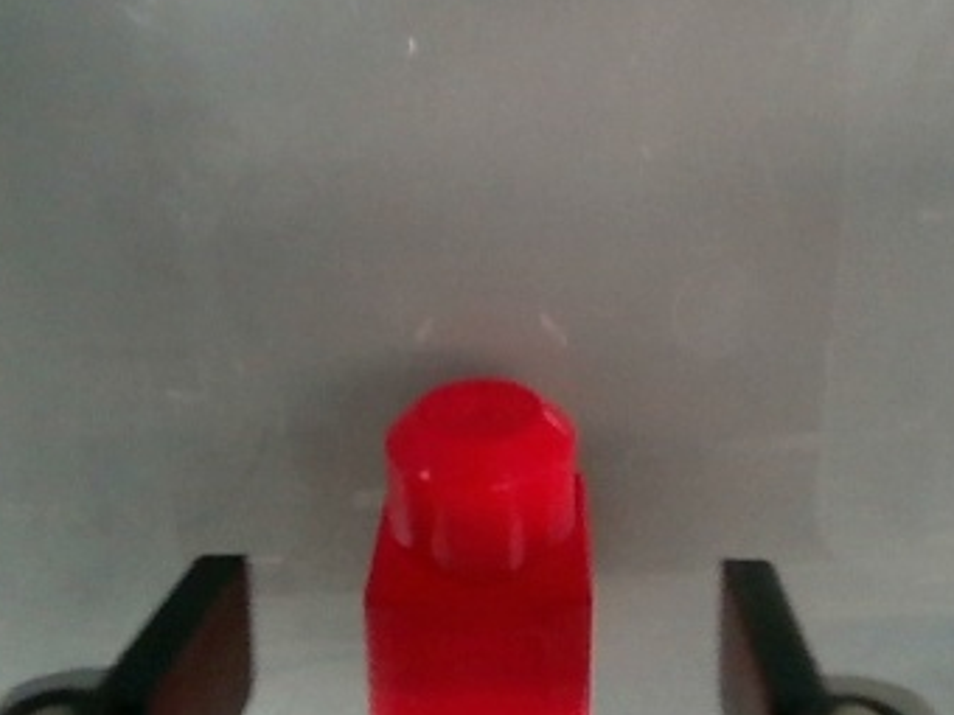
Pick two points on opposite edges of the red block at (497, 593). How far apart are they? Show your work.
True size ≈ 3.0 cm
Opposite edges: (366, 593), (590, 593)
Size in pixels = 590 - 366 = 224 px
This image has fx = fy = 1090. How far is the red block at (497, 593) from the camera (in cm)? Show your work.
Depth = focal length · true size / size in pixels = 1090 · 3.0 / 224 = 14.6 cm
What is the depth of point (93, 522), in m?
0.18
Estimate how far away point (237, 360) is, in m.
0.17
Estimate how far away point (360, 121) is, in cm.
15.7
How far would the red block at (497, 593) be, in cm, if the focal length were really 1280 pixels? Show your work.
Depth = focal length · true size / size in pixels = 1280 · 3.0 / 224 = 17.1 cm
